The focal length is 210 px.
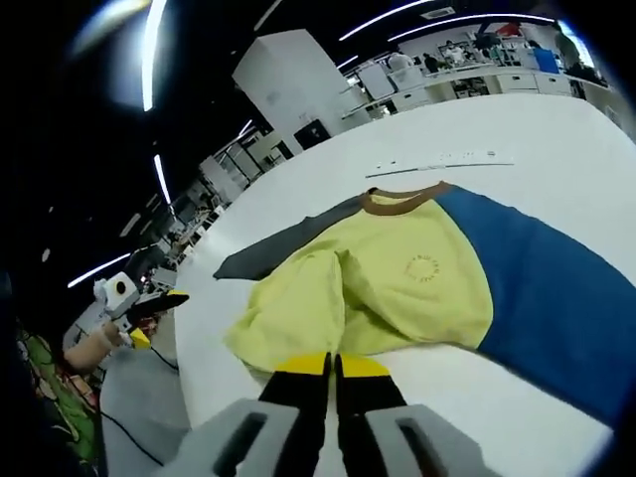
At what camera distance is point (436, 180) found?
0.27m

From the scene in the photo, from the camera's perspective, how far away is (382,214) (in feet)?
0.90

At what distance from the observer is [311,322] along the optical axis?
0.457 ft

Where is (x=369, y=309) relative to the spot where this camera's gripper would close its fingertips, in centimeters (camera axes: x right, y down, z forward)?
(2.4, -0.4, 5.7)

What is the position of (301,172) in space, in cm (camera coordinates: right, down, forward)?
(-11.8, -32.9, 80.4)

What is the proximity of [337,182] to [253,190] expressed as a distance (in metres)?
1.02

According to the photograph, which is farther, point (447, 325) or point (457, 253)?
point (457, 253)

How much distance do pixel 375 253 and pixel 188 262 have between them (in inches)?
47.58

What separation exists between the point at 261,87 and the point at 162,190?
3843 millimetres

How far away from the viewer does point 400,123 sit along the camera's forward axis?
60.2cm

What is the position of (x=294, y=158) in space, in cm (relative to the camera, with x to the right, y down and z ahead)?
(-23.4, -61.4, 124.9)

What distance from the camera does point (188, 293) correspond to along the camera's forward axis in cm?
60.4

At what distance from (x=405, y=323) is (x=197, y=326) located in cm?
44.2

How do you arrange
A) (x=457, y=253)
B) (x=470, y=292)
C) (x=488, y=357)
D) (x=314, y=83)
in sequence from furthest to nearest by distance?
(x=314, y=83)
(x=457, y=253)
(x=470, y=292)
(x=488, y=357)

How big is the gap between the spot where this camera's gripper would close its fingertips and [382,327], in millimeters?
50

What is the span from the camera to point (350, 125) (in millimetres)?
2474

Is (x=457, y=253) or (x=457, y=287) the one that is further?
(x=457, y=253)

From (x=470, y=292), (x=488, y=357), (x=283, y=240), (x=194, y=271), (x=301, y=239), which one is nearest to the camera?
(x=488, y=357)

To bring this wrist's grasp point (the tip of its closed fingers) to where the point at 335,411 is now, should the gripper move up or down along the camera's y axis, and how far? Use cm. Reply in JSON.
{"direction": "down", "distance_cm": 6.8}

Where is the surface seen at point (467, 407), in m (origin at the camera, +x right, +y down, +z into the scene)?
(0.088, 0.099, 0.084)

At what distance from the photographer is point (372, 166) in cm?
43.4

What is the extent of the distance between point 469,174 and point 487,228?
0.12 meters

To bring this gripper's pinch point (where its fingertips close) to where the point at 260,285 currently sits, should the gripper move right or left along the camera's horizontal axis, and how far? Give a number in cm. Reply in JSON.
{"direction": "left", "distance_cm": 12.1}

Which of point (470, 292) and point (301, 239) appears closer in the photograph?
point (470, 292)

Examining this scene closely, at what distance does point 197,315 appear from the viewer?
421 mm

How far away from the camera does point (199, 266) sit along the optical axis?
2.466 ft

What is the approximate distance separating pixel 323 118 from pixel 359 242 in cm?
265.7
